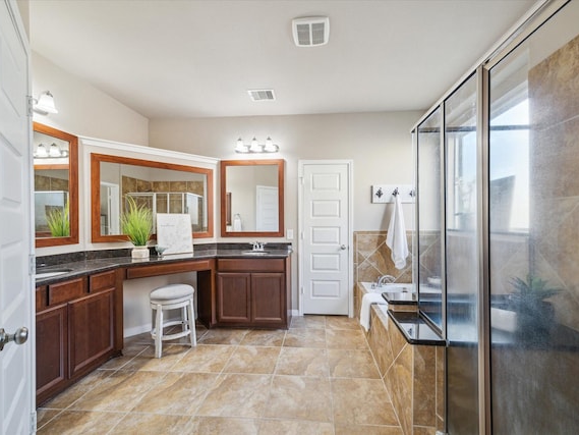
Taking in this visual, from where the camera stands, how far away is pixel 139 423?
5.49 ft

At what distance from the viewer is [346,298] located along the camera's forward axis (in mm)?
3444

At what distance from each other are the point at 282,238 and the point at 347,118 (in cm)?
189

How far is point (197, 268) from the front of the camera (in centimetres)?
292

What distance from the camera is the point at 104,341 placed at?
2333 millimetres

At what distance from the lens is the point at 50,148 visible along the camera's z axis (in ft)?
7.85

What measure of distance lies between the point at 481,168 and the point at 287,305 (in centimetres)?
242

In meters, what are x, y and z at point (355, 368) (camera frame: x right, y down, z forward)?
(0.59, 1.33, 2.23)

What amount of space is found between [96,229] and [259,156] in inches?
82.3

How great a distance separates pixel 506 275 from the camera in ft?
3.53

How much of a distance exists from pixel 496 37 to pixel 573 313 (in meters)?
2.22

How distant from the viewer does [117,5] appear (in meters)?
1.75

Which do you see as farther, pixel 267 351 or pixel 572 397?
pixel 267 351

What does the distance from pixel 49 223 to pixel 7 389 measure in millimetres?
1841

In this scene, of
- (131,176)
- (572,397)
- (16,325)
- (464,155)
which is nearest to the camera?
(572,397)

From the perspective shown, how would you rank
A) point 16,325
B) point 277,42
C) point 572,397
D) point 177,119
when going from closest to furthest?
1. point 572,397
2. point 16,325
3. point 277,42
4. point 177,119

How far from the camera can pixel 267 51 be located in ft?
7.18

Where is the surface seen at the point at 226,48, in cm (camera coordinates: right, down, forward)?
(-53, -142, 217)

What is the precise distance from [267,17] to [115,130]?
241cm

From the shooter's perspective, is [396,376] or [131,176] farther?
[131,176]

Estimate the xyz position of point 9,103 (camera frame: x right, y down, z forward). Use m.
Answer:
(-1.09, -0.45, 1.03)

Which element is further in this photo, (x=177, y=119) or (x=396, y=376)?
(x=177, y=119)

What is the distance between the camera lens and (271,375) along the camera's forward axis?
7.05ft
